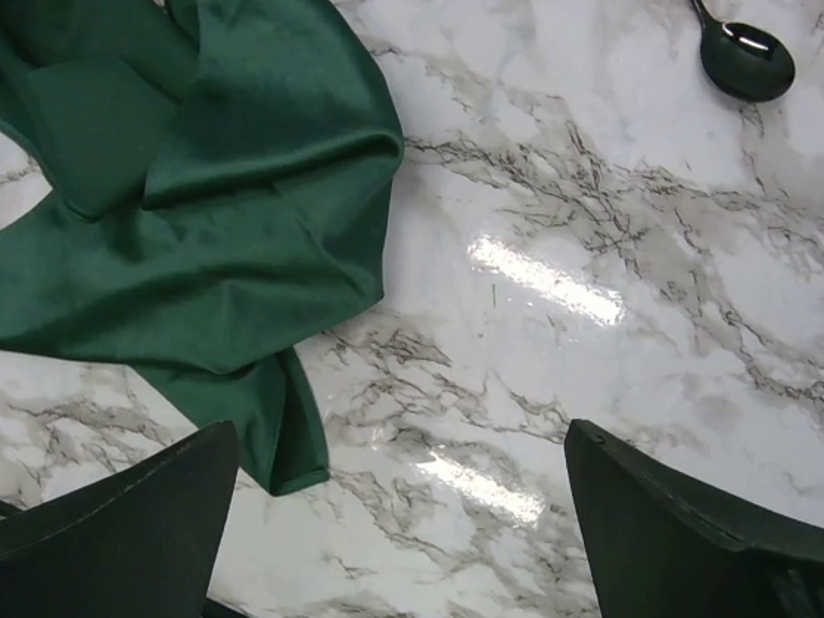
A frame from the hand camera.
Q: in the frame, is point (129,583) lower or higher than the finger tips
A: Lower.
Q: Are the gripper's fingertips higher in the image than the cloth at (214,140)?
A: Nope.
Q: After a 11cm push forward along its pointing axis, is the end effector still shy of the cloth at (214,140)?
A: Yep.
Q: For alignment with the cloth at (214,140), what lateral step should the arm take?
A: Left by 3.9in.
